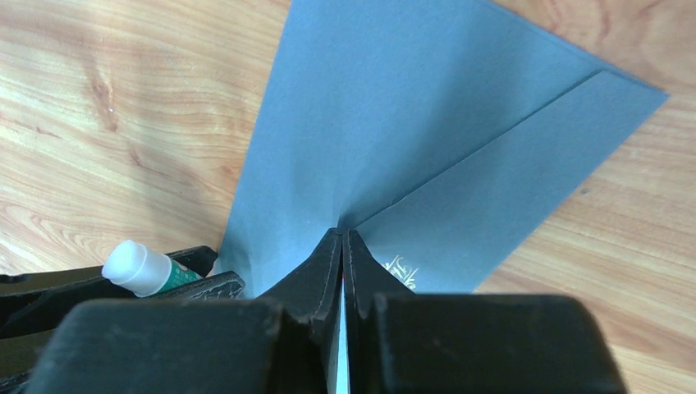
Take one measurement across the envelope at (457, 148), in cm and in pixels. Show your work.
Physical span: about 13.0 cm
Opposite edges: (249, 148), (615, 148)
Apparent span = 615 - 249 = 366 px
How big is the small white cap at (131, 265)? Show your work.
Physical span: about 2.4 cm
Opposite edges: (110, 254), (165, 282)
Apparent span = sqrt((165 - 110)^2 + (282 - 254)^2) = 62 px
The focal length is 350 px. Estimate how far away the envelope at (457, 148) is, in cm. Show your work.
Depth = focal length * physical span / apparent span = 350 * 13.0 / 366 = 12.4 cm
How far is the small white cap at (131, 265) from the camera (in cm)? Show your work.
Depth = focal length * physical span / apparent span = 350 * 2.4 / 62 = 13.5 cm
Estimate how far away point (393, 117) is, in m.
0.122
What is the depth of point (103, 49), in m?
0.161
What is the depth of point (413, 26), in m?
0.108
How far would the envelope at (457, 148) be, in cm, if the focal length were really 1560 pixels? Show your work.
Depth = focal length * physical span / apparent span = 1560 * 13.0 / 366 = 55.4 cm
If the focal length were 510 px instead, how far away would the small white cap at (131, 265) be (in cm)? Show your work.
Depth = focal length * physical span / apparent span = 510 * 2.4 / 62 = 19.7 cm
